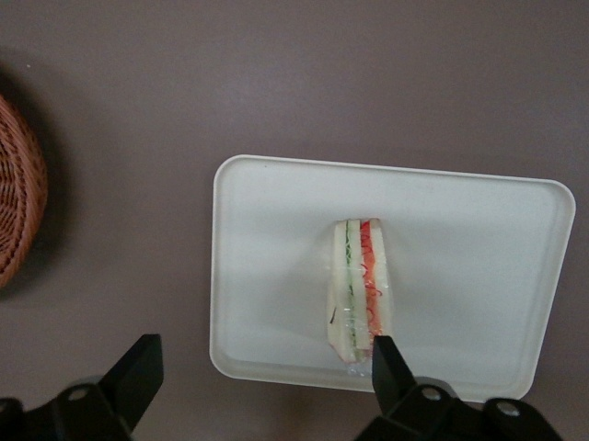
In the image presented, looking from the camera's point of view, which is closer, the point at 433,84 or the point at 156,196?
the point at 433,84

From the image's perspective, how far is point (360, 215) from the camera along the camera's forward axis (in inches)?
15.31

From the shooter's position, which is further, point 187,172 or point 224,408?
point 224,408

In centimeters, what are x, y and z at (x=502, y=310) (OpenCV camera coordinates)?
(23.4, 9.7, 40.2)

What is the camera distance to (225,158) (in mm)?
385

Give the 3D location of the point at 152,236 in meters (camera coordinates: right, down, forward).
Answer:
(-0.166, 0.013, 0.408)

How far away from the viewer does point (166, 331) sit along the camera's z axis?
43.3 centimetres

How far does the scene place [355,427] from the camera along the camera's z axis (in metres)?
0.447

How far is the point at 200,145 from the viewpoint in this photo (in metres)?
0.384

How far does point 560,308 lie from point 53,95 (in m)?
0.604

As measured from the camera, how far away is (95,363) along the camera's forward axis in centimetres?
44.8

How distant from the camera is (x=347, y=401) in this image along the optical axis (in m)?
0.439

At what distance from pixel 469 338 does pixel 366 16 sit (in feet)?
1.204

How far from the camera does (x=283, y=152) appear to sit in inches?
14.98

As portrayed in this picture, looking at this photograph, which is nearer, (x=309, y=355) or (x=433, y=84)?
(x=433, y=84)

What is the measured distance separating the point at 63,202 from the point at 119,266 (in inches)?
3.72

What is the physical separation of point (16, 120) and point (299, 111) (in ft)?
0.880

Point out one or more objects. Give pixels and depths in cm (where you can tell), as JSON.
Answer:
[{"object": "sandwich", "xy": [358, 290], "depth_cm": 34.0}, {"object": "cream tray", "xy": [267, 240], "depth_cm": 40.0}, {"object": "reddish-brown wicker basket", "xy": [14, 202]}]
